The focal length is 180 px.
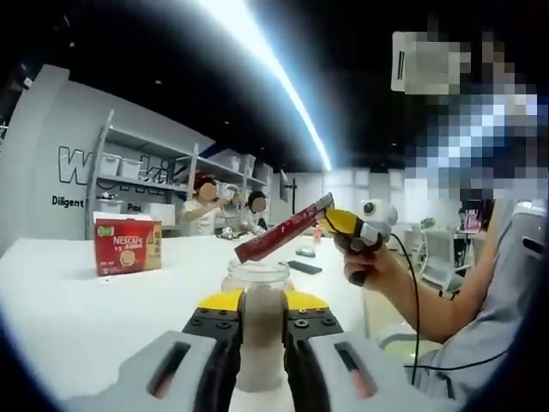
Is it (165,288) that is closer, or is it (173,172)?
(165,288)

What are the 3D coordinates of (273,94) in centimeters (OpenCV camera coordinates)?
(6.1, -160.6, 222.4)

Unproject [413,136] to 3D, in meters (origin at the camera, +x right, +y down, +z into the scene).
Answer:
(2.854, -1.411, 2.495)

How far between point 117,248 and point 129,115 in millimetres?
2736

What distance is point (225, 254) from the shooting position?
2.905 ft

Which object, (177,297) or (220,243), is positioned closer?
(177,297)

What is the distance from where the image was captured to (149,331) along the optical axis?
8.00 inches

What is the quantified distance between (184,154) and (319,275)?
102.66 inches

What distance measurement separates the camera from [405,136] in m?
2.636

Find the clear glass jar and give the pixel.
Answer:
(257, 276)

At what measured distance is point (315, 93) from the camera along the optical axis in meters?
2.070

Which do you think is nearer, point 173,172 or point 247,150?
point 173,172

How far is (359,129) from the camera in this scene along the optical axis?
112.24 inches

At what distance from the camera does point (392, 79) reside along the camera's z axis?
4.193ft

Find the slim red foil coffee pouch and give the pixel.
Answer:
(280, 239)

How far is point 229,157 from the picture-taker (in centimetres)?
362.6

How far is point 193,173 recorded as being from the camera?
2509mm

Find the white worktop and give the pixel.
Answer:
(60, 305)

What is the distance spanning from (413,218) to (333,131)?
331.7 cm

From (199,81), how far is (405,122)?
10.754ft

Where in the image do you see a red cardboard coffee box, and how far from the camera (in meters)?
[127, 245], 0.409 meters
